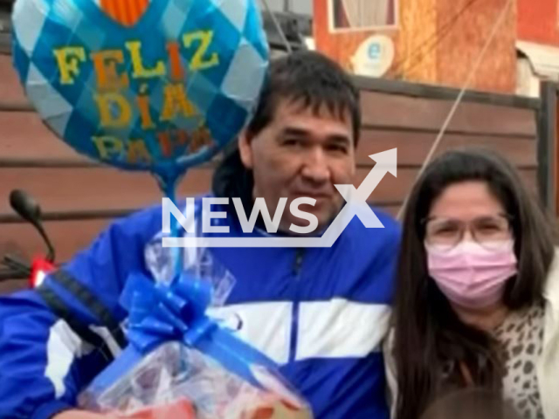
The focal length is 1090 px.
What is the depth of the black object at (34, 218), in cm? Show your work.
Edges: (11, 191), (55, 256)
Real size ≈ 27.1 cm
Apparent size = √((55 − 11)² + (256 − 191)²) = 78 px
Distance from the camera = focal length × real size ÷ apparent size = 1090 × 27.1 ÷ 78 = 378.7 cm
